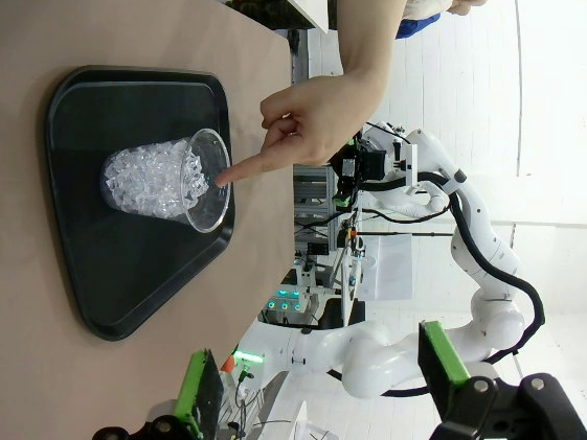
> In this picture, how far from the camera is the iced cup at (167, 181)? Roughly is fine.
It's roughly 30 cm from the lens.
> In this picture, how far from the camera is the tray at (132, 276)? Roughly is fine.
It's roughly 40 cm from the lens.
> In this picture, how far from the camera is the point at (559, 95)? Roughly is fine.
It's roughly 277 cm from the lens.
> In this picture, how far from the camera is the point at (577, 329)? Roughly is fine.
It's roughly 286 cm from the lens.
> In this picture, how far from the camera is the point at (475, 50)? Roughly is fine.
It's roughly 298 cm from the lens.
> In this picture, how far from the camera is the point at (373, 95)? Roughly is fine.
It's roughly 35 cm from the lens.
